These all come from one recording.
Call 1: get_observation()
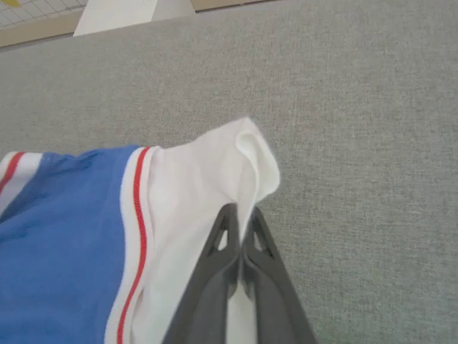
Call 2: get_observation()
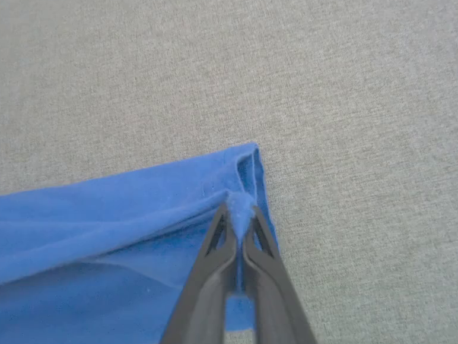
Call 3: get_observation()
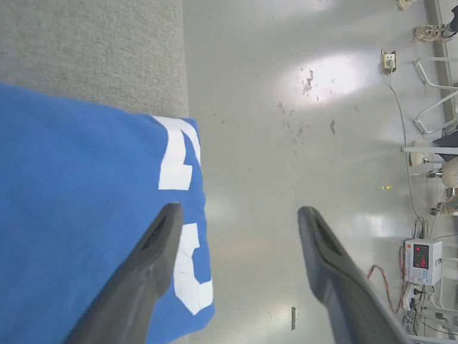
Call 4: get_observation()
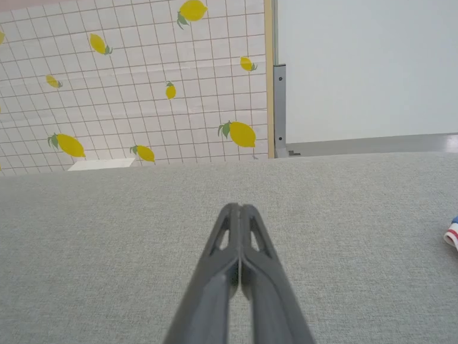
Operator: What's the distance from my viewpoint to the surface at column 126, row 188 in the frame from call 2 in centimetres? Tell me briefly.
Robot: I'd estimate 17.8 cm.
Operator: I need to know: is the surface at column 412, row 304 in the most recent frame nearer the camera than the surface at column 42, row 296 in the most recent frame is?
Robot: Yes
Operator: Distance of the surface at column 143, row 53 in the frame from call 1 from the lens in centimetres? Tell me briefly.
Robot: Looks like 25.7 cm.
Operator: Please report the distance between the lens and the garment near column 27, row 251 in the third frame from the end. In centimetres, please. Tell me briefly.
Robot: 16.4 cm or so.
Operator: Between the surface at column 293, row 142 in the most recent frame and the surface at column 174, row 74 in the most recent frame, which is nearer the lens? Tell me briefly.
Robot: The surface at column 174, row 74 in the most recent frame, I think.
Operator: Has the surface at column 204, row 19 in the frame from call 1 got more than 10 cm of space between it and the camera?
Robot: Yes
